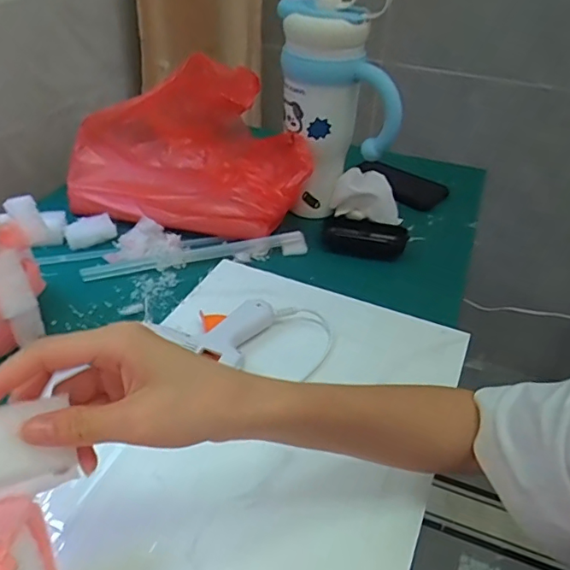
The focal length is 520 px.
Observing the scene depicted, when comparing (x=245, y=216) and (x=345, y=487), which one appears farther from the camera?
(x=245, y=216)

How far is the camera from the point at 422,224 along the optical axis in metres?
0.74

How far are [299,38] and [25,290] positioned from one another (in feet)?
1.30

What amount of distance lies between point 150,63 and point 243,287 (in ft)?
2.19

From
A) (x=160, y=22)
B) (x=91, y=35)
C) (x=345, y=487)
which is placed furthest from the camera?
(x=160, y=22)

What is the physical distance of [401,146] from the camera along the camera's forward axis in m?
1.47

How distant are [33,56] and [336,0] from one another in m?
0.49

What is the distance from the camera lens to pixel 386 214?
707 mm

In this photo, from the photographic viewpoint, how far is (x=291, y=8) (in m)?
0.60

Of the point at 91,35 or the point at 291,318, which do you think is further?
the point at 91,35

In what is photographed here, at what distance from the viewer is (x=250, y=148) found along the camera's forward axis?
0.68 m

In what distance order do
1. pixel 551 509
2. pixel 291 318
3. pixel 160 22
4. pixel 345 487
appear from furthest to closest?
pixel 160 22 > pixel 291 318 > pixel 345 487 > pixel 551 509

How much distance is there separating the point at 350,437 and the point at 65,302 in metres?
0.39

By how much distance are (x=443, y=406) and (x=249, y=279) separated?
31.1cm

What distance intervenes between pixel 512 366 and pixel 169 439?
1.45 meters

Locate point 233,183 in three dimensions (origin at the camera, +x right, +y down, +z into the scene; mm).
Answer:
(-65, -129, 671)

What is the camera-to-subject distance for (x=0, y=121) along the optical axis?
2.613ft

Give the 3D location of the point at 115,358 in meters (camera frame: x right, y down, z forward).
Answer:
(-0.077, 0.034, 0.236)

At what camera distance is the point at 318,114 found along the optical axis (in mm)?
640

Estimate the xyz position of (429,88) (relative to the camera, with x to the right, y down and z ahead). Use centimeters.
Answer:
(34.7, -46.9, 127.4)

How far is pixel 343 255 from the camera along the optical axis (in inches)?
26.47

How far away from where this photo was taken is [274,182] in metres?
0.68

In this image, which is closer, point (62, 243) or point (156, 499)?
point (156, 499)
